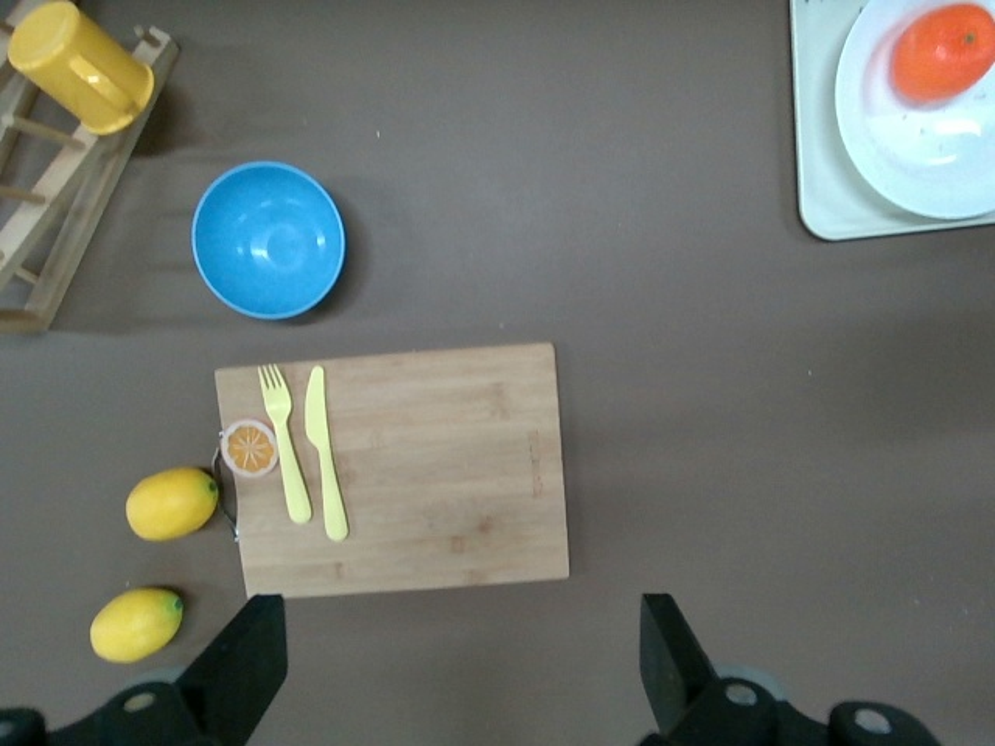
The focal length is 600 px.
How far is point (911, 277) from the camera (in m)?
0.580
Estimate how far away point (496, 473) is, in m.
0.589
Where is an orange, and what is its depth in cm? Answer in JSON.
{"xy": [251, 454], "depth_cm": 58.3}
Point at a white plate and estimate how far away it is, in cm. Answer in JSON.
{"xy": [927, 156], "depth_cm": 56.7}
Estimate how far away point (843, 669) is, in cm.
62.3
